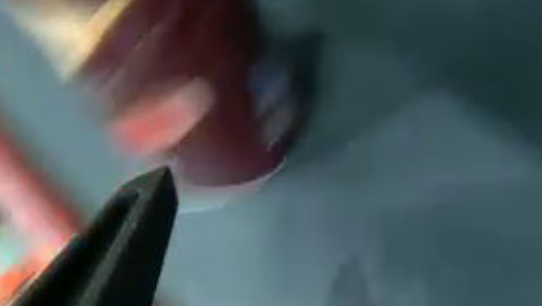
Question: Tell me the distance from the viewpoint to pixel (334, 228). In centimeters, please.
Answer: 22.4

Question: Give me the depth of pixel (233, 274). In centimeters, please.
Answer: 22.2

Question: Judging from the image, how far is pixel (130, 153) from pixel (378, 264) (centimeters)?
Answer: 10.8

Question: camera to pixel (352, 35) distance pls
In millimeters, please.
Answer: 270

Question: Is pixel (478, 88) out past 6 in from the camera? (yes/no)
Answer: Yes

